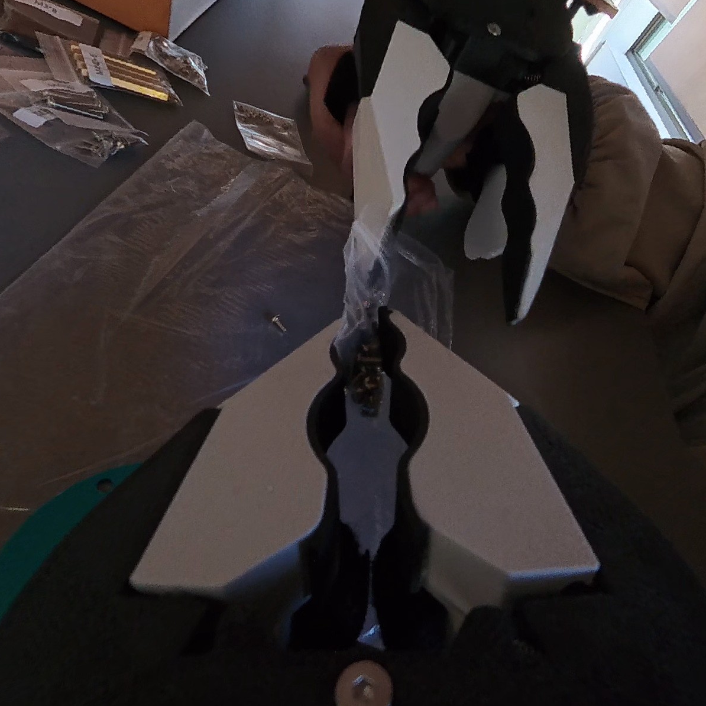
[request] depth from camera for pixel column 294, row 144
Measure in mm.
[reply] 300 mm.
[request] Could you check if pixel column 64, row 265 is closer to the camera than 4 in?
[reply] No.
